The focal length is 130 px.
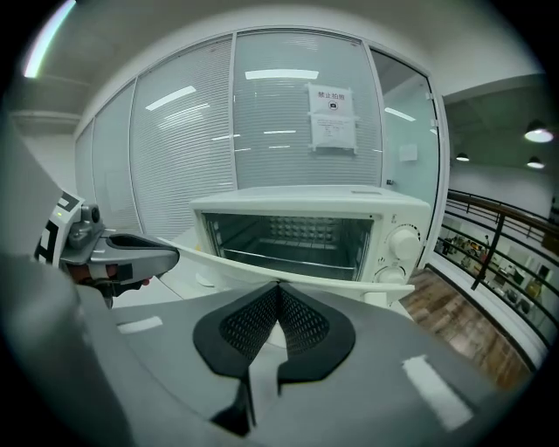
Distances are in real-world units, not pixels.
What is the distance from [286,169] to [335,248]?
2.031 ft

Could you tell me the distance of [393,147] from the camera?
77.6 centimetres

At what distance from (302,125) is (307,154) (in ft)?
0.636

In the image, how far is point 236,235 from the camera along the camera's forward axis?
36.3cm

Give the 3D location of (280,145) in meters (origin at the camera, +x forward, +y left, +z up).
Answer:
(0.778, -0.006, 0.470)

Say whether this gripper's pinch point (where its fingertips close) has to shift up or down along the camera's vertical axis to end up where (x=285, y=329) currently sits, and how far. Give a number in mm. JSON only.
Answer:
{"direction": "down", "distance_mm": 39}

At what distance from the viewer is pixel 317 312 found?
6.5 centimetres

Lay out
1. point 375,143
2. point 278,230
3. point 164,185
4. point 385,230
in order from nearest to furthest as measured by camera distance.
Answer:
point 385,230
point 278,230
point 375,143
point 164,185

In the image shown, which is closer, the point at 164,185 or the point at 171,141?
the point at 171,141

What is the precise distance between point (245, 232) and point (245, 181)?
0.545 meters

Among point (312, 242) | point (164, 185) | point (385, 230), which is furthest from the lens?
point (164, 185)

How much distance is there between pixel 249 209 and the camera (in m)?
0.195

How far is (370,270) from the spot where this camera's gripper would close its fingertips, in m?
0.152

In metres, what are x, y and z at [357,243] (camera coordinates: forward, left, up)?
(0.211, -0.138, -0.044)

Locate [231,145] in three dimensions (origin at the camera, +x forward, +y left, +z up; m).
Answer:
(0.759, 0.310, 0.474)

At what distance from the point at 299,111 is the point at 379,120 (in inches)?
23.83

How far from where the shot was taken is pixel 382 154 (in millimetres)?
759

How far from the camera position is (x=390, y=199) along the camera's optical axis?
0.443ft

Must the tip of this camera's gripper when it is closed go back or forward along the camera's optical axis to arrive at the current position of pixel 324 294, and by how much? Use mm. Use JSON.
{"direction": "back", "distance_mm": 21}

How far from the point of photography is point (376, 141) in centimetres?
74.1

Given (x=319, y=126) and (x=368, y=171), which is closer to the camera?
(x=319, y=126)

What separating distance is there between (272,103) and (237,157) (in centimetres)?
42.8

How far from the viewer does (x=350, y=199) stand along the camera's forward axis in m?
0.147

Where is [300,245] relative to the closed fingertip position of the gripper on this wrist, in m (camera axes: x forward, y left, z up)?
(0.317, -0.076, -0.037)

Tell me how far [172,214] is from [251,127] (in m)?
0.906

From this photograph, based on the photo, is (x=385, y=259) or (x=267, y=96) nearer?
(x=385, y=259)

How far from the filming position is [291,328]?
83 millimetres
